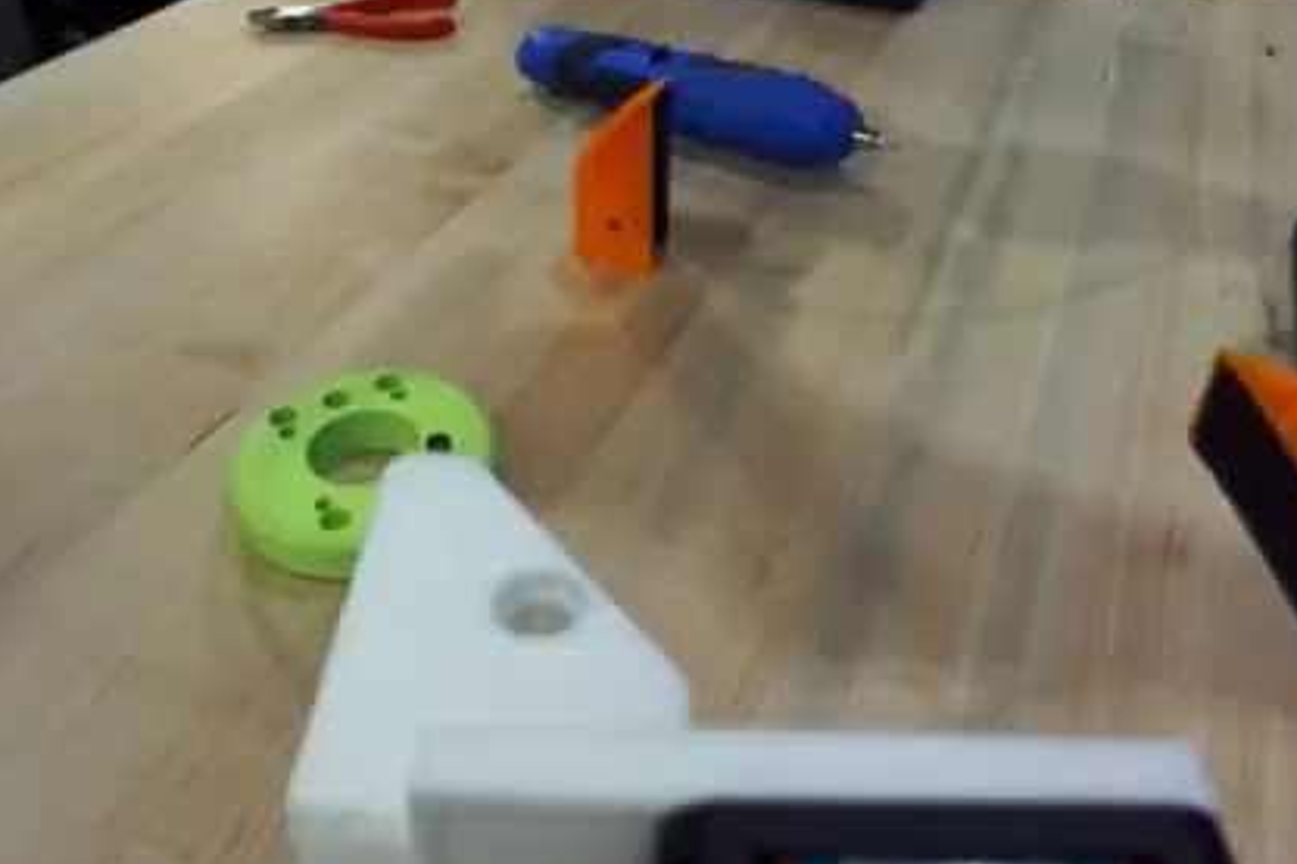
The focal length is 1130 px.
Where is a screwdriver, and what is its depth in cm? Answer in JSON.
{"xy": [762, 113], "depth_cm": 58.2}
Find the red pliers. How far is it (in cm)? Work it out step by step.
Pixel: (400, 17)
Endpoints: (250, 14), (450, 14)
Apparent size = 450 - 250 = 200 px
Physical size ≈ 12.9 cm
Depth = focal length · physical size / apparent size = 1130 · 12.9 / 200 = 72.9 cm
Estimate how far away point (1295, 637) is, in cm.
36.0
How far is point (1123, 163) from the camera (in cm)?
61.4
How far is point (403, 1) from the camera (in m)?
0.763
